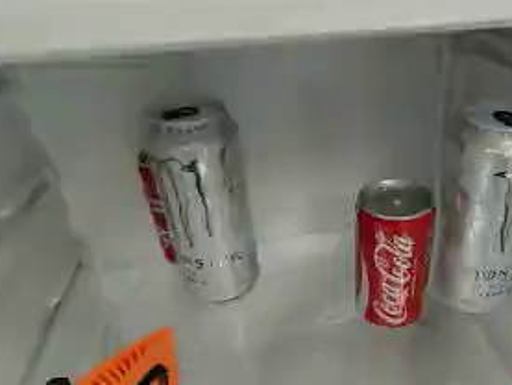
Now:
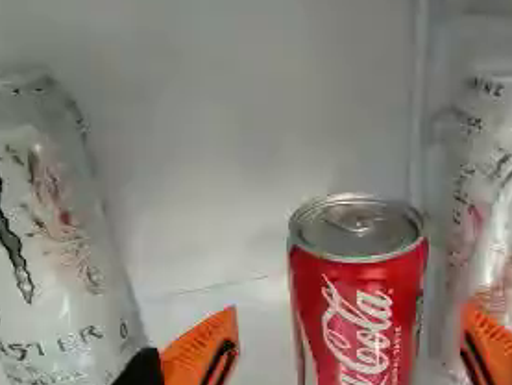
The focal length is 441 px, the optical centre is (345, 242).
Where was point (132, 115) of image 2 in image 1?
[249, 120]
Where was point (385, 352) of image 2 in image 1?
[408, 271]
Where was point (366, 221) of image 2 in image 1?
[402, 196]
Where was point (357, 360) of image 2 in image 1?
[393, 274]
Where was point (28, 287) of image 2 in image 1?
[211, 227]
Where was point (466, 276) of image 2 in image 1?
[456, 232]
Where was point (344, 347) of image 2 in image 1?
[385, 266]
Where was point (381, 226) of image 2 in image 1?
[410, 199]
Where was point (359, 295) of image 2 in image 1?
[395, 237]
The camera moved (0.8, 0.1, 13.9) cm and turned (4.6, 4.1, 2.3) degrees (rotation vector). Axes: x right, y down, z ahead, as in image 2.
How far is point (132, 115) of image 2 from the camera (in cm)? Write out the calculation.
In image 1: (249, 120)
Lens distortion: small
With the camera's turn undone = (249, 120) rotated by (-4.6, -4.1, -2.3) degrees = (213, 160)
Disparity in x = 213 - 132 = 81 px
Pixels from centre = 213 - 345 = -132 px
Depth = (focal length · move right - pixels from centre · move ahead) / disparity = (441 · 0.8 - (-132) · 13.9) / 81 = (352.8 - (-1834.8)) / 81 = 2187.6 / 81 = 27.0 cm
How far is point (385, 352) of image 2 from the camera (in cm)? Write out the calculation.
In image 1: (408, 271)
Lens distortion: small
With the camera's turn undone = (408, 271) rotated by (-4.6, -4.1, -2.3) degrees = (378, 305)
Disparity in y = 305 - 352 = -47 px
Pixels from centre = 305 - 242 = 63 px
Depth = (focal length · move down - pixels from centre · move ahead) / disparity = (441 · 0.1 - 63 · 13.9) / (-47) = (44.1 - 875.7) / (-47) = -831.6 / (-47) = 17.7 cm
